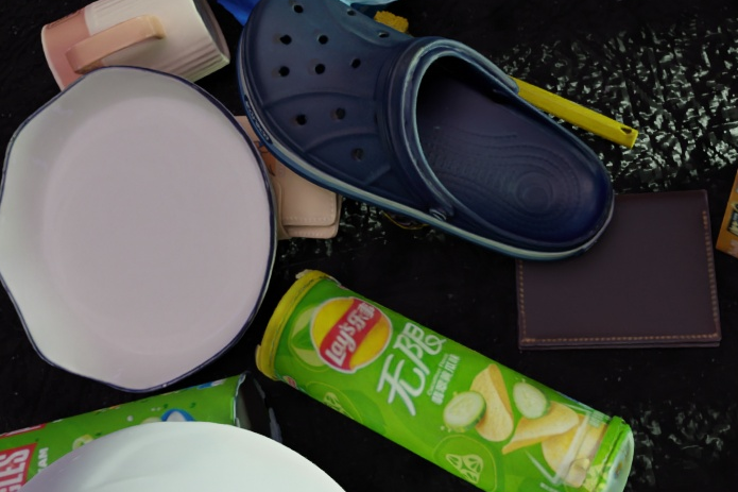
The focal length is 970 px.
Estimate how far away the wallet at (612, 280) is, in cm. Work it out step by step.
Edges: (516, 273), (715, 273)
Physical size: about 12.3 cm
Apparent size = 715 - 516 = 199 px
Distance = focal length * physical size / apparent size = 970 * 12.3 / 199 = 60.0 cm
